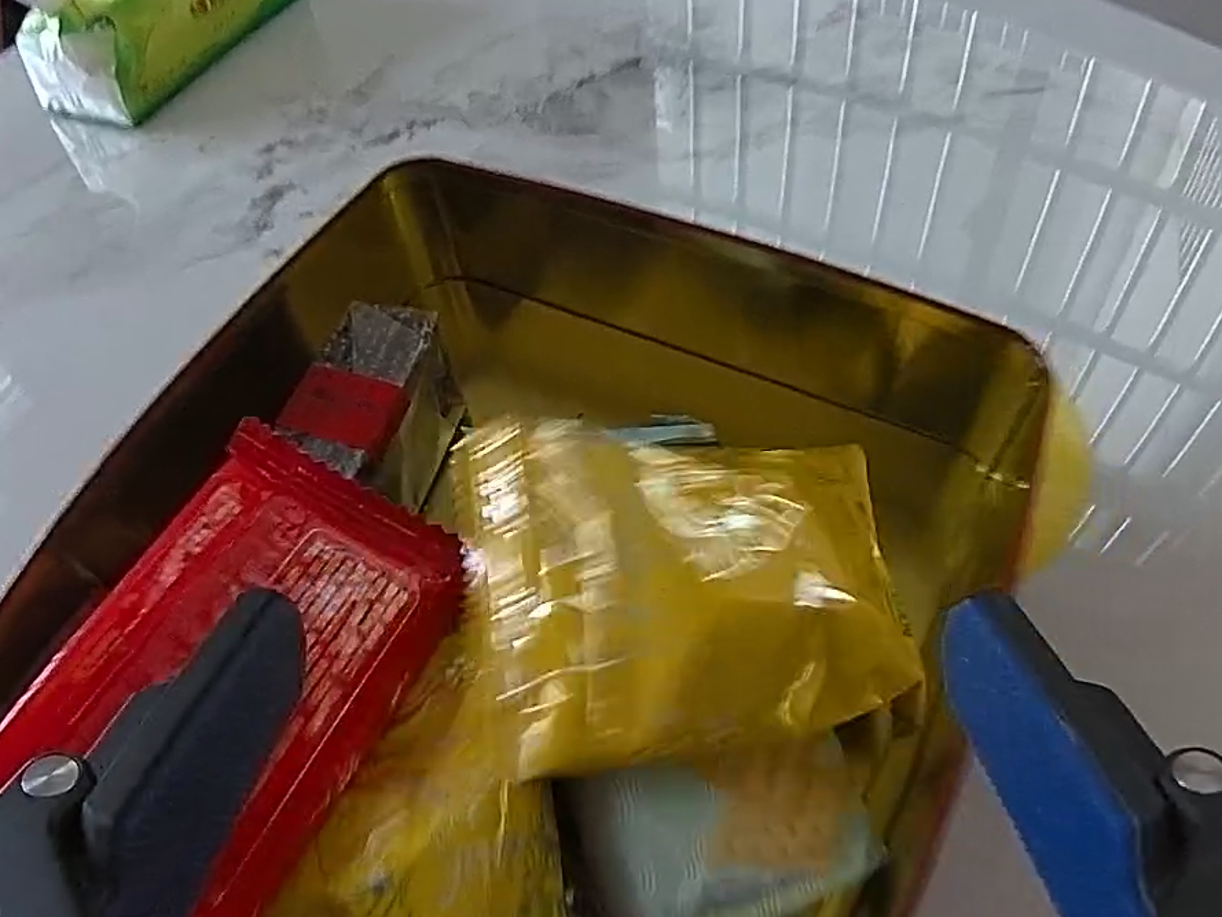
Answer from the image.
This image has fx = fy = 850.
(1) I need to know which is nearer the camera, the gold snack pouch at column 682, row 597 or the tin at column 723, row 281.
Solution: the gold snack pouch
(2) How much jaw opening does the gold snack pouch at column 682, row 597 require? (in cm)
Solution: roughly 7.9 centimeters
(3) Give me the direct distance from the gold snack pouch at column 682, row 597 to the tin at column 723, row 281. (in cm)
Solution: roughly 8.5 centimeters
